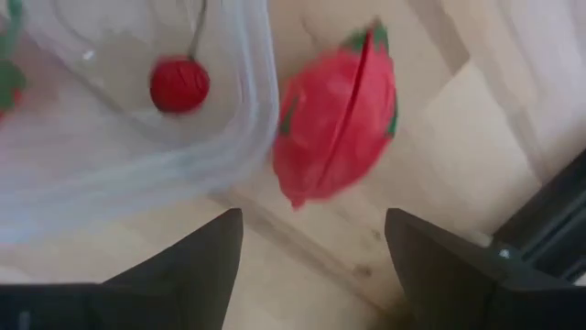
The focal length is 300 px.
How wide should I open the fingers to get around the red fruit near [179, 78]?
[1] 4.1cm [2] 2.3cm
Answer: [2]
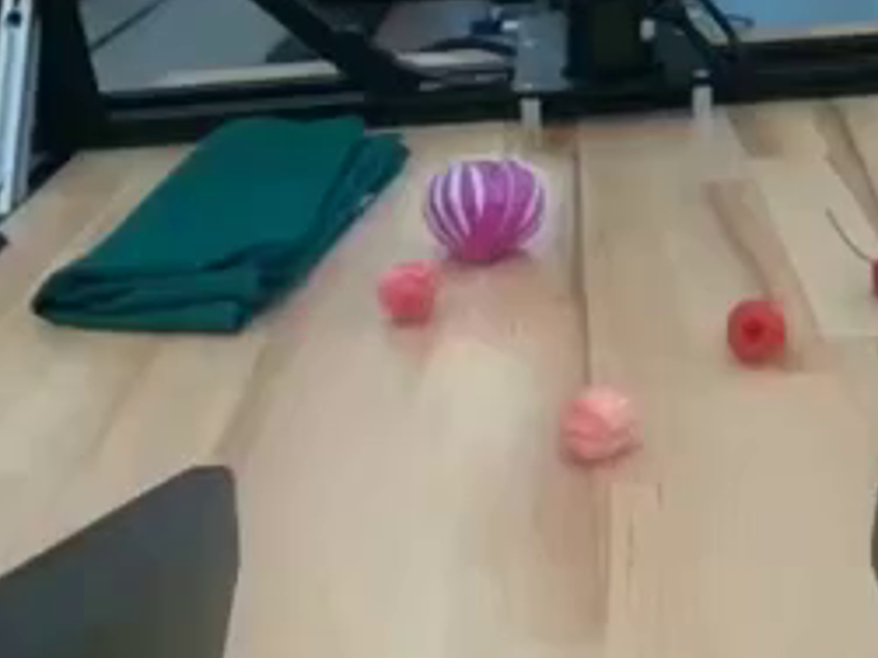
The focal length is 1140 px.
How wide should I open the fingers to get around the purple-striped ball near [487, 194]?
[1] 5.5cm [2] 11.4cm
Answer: [1]
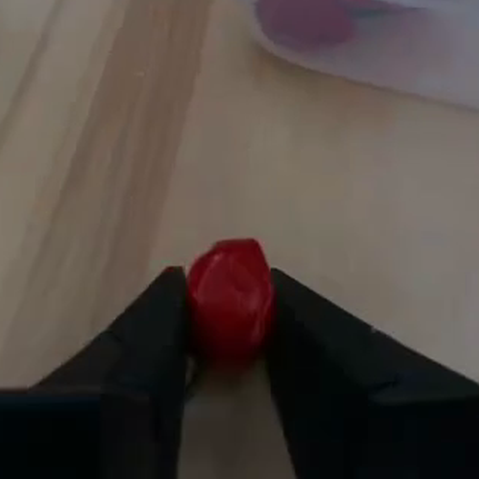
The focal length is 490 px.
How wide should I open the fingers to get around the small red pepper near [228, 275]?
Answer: 1.5cm
